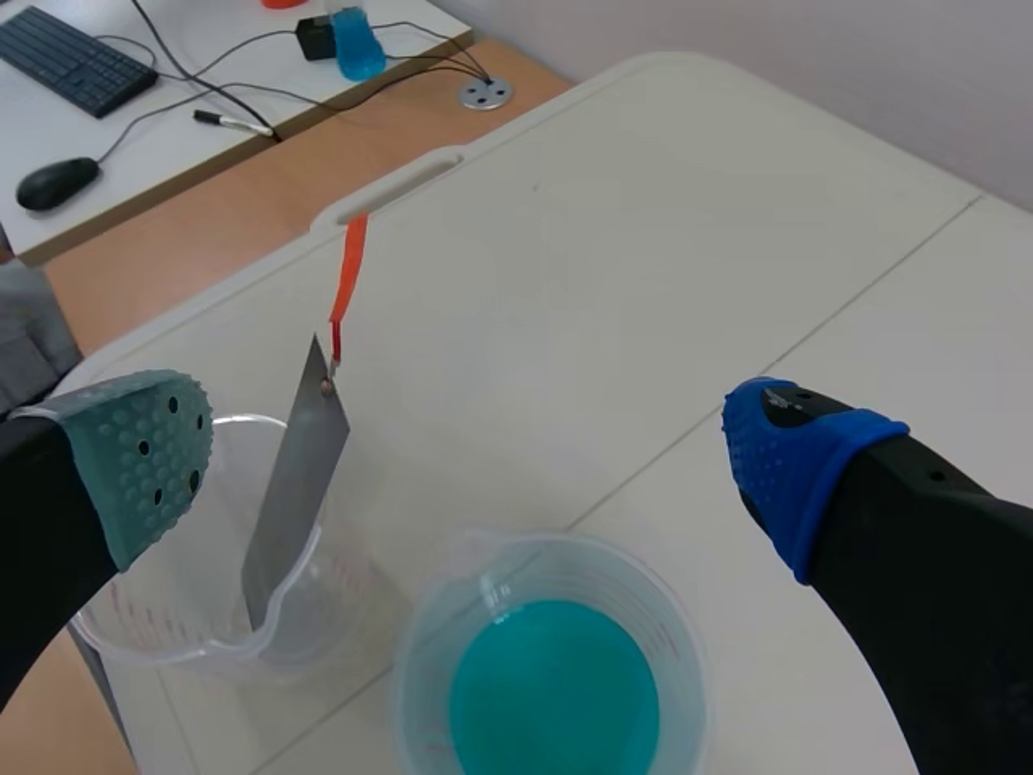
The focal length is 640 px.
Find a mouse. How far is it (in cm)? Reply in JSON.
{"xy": [57, 180], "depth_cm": 79.3}
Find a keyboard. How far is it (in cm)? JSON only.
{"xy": [68, 57], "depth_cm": 97.1}
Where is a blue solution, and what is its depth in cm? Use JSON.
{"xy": [551, 693], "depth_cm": 24.6}
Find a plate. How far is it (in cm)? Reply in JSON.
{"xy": [296, 485], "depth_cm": 22.4}
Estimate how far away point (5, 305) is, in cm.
93.9
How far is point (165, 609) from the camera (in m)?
0.294
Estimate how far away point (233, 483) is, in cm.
32.8
